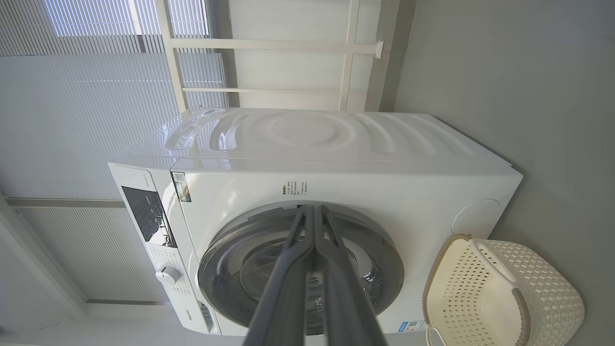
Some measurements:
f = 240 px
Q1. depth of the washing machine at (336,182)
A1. Roughly 41.9 cm.

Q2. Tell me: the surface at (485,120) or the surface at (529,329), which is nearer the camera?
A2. The surface at (529,329) is in front.

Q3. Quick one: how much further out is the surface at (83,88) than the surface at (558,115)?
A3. Estimated 68.0 cm.

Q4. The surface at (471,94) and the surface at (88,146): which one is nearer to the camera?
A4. That would be the surface at (471,94).

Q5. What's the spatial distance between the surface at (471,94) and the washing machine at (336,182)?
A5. About 51.5 cm.

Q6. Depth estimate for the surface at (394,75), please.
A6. 108.3 cm, roughly.

